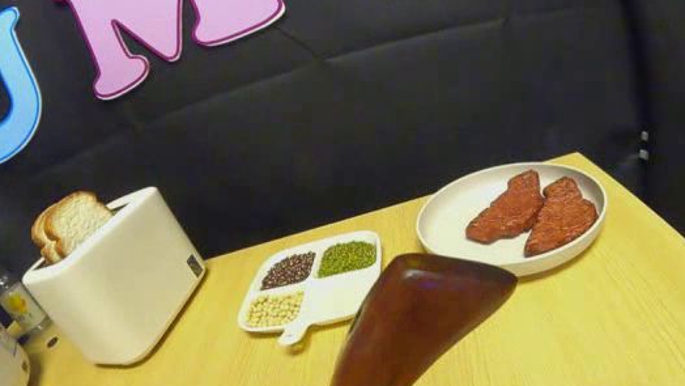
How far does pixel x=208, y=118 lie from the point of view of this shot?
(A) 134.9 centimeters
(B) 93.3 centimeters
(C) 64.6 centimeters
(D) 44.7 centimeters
C
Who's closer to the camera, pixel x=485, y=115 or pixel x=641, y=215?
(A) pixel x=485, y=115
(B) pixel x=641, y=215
B
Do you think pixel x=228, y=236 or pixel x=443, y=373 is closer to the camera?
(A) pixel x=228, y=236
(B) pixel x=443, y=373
B
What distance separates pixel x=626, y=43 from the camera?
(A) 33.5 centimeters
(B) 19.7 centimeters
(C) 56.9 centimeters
C
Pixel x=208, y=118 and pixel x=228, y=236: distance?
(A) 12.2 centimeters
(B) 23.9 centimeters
B
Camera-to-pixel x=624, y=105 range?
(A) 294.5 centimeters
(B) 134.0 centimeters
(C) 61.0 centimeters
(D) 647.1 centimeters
C
